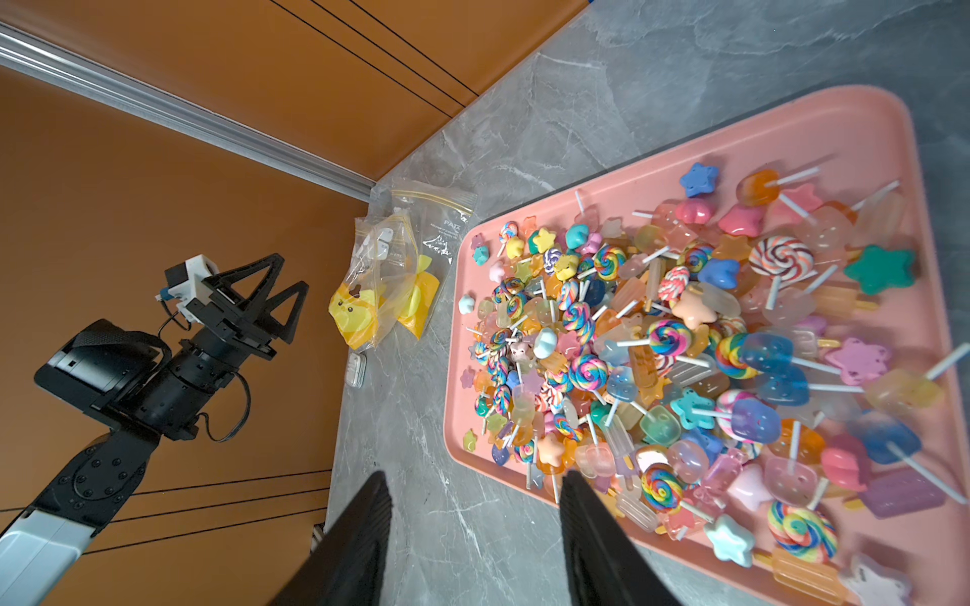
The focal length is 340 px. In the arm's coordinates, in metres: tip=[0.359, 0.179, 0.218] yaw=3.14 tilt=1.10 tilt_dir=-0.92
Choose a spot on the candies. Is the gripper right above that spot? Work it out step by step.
Candies: pixel (683, 342)
Where the gripper would land: (703, 452)
Offset right in the image ≈ 0.004 m
Offset up in the image ≈ 0.060 m
Image right, in the arm's axes = (cos(yaw), sin(yaw)) = (cos(3.14), sin(3.14)) = (-1.000, 0.002)
Image up, in the arm's axes = (-sin(yaw), cos(yaw)) = (-0.002, -1.000)
Move = offset right × image right + offset up × image up = 0.004 × (-1.000, 0.002) + 0.060 × (-0.002, -1.000) = (-0.004, -0.060) m
Goal = tip + move = (0.359, 0.179) + (-0.004, -0.060) = (0.355, 0.119) m
Distance to move = √((-0.004)² + (-0.060)²) = 0.060 m
Lined up (within 0.02 m)? 0.060 ≥ 0.02, so no
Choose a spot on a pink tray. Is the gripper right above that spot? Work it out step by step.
Pink tray: pixel (748, 149)
Where the gripper would land: (703, 452)
Offset right in the image ≈ 0.055 m
Offset up in the image ≈ 0.182 m
Image right, in the arm's axes = (cos(yaw), sin(yaw)) = (cos(3.14), sin(3.14)) = (-1.000, 0.002)
Image up, in the arm's axes = (-sin(yaw), cos(yaw)) = (-0.002, -1.000)
Move = offset right × image right + offset up × image up = 0.055 × (-1.000, 0.002) + 0.182 × (-0.002, -1.000) = (-0.055, -0.182) m
Goal = tip + move = (0.359, 0.179) + (-0.055, -0.182) = (0.304, -0.003) m
Distance to move = √((-0.055)² + (-0.182)²) = 0.190 m
Lined up (within 0.02 m)? 0.190 ≥ 0.02, so no
